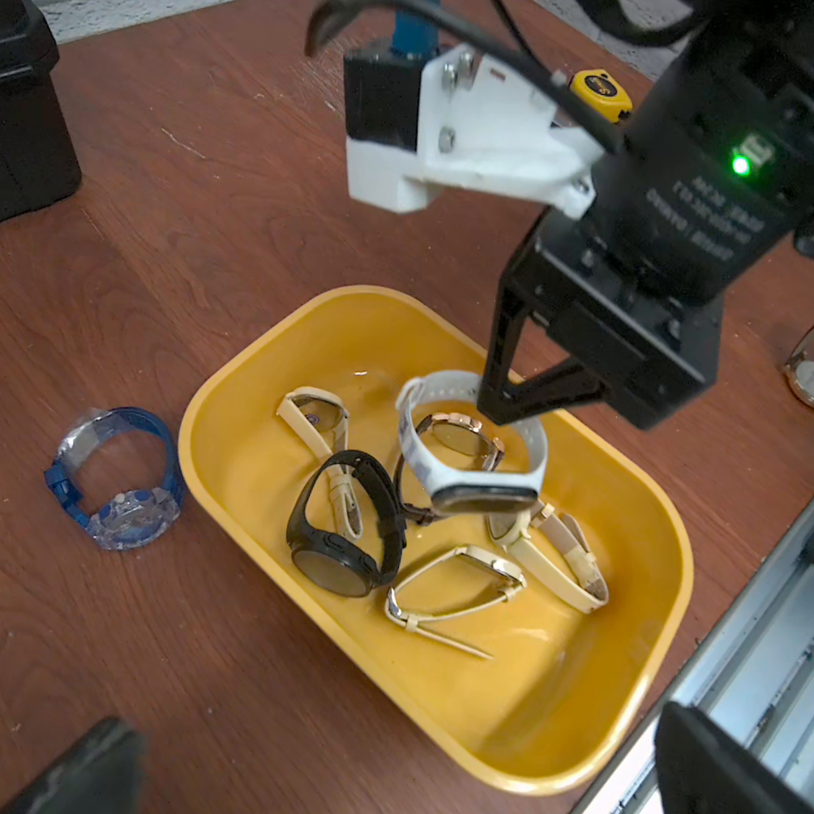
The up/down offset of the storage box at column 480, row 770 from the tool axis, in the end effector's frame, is 12.2 cm down.
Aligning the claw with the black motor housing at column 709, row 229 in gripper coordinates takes 9.1 cm right and 6.1 cm up.
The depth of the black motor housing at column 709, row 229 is 16.4 cm.
